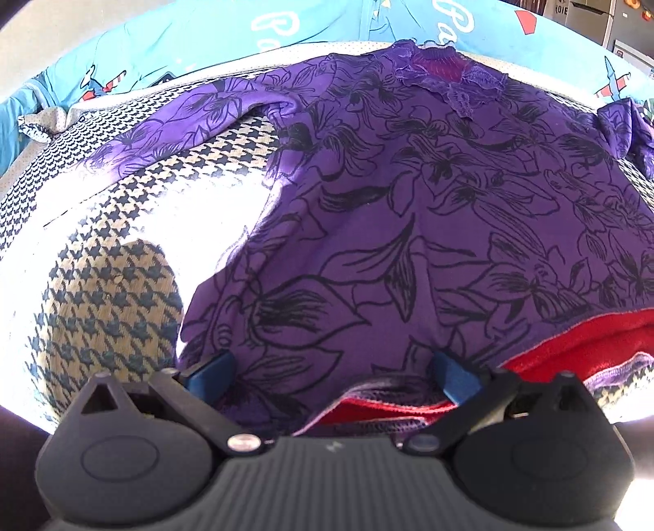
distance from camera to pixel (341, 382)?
144 millimetres

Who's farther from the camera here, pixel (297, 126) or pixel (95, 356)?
pixel (297, 126)

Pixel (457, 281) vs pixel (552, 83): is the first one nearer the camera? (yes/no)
yes

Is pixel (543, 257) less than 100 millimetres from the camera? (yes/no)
no

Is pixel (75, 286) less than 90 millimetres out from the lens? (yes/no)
no

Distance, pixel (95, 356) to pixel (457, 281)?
241 millimetres

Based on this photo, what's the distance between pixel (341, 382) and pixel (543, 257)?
163 millimetres

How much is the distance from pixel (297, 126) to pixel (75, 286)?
244 millimetres

